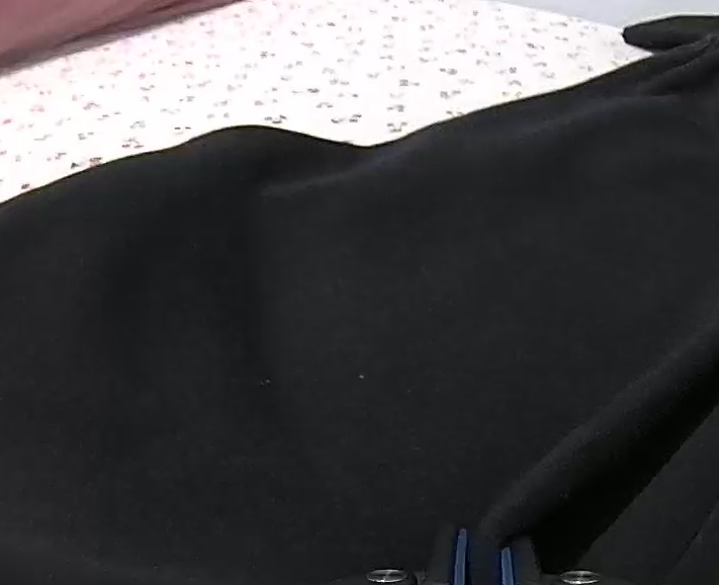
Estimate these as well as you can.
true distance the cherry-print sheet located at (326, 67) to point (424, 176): 10.6in.
